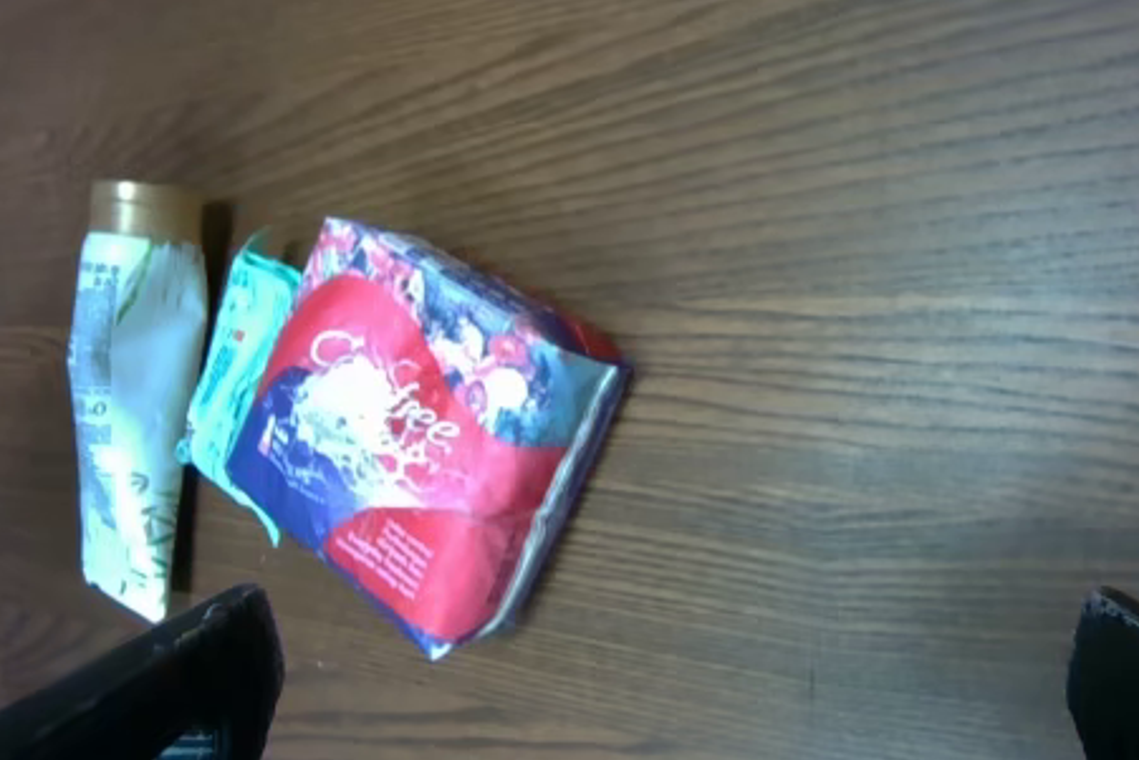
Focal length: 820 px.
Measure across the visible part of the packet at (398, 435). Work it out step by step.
Actual size ≈ 13.0 cm
Opposite edges: (268, 367), (564, 521)
Size in pixels = √((564 − 268)² + (521 − 367)²) = 334 px
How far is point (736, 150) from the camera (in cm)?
31.6
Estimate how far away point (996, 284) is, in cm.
27.3
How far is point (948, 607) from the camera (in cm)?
26.7
